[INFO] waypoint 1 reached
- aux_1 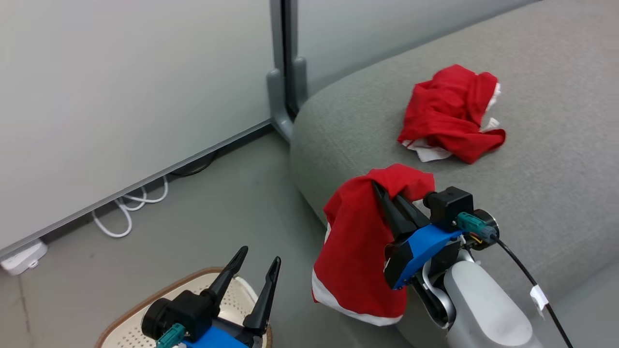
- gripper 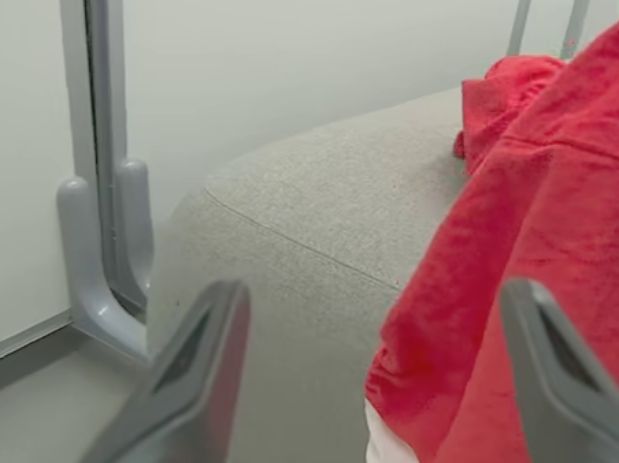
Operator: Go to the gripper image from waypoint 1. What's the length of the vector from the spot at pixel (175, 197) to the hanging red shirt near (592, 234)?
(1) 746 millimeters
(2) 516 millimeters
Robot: (1) 746 millimeters
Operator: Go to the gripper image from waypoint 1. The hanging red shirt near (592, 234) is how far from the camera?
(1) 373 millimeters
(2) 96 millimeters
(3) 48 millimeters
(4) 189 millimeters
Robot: (4) 189 millimeters
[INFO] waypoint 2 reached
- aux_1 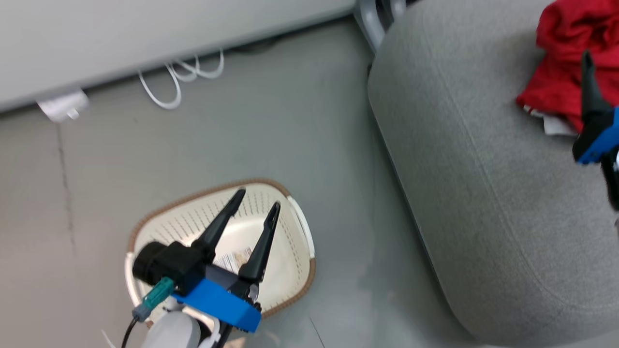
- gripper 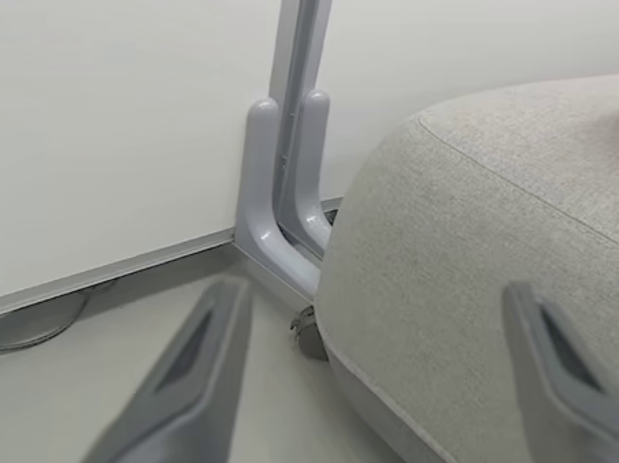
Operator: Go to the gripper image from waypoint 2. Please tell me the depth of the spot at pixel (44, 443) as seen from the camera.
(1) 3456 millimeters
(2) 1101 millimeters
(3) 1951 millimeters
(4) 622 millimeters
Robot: (4) 622 millimeters
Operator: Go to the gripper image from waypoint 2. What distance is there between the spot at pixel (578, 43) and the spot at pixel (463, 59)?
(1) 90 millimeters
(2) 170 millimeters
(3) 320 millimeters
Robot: (3) 320 millimeters
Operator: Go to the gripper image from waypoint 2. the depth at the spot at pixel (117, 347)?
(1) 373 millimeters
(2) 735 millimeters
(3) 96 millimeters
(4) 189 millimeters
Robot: (2) 735 millimeters
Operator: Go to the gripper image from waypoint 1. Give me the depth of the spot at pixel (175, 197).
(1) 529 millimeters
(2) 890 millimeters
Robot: (2) 890 millimeters
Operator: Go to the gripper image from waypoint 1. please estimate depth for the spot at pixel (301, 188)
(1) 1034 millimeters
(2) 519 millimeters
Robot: (2) 519 millimeters
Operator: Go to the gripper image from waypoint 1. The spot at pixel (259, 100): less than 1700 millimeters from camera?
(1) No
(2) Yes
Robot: (2) Yes
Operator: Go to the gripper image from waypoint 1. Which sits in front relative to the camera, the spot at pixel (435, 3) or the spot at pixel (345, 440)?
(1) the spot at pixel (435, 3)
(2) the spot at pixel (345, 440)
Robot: (2) the spot at pixel (345, 440)
